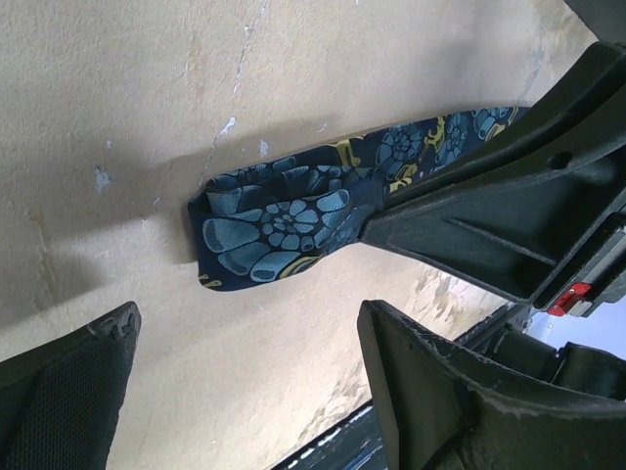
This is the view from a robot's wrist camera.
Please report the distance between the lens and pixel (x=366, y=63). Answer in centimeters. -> approximately 21.1 centimeters
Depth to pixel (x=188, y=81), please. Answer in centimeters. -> approximately 14.9 centimeters
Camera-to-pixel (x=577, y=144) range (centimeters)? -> approximately 15.9 centimeters
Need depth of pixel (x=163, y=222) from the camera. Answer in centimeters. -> approximately 16.2 centimeters
